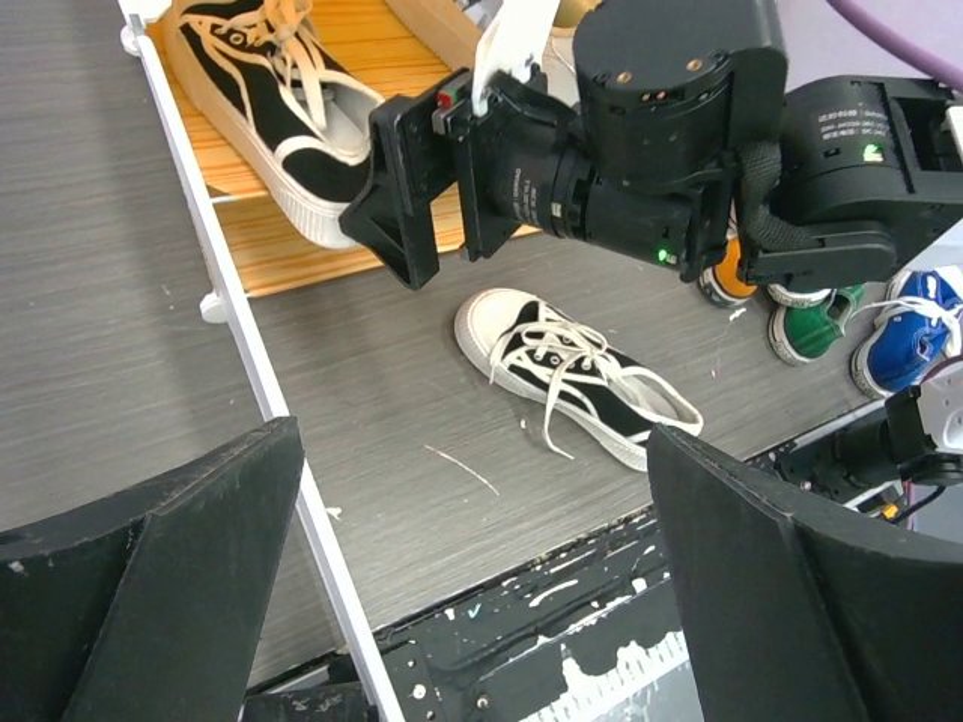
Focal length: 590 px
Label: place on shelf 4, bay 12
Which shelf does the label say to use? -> Shelf 4
Lateral offset direction of the black shoe at (279, 106) relative to the TCP: left or right? -> left
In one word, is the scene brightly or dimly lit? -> Brightly
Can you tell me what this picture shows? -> A black robot arm reaches toward a black and white sneaker on a wooden surface, with another similar sneaker lying on a grey tabletop and more colourful shoes off to the right.
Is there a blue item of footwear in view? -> Yes, there is a blue shoe on the right side.
How far ahead along the tool axis is the black shoe at (279, 106) from the TCP? -> about 27.4 cm
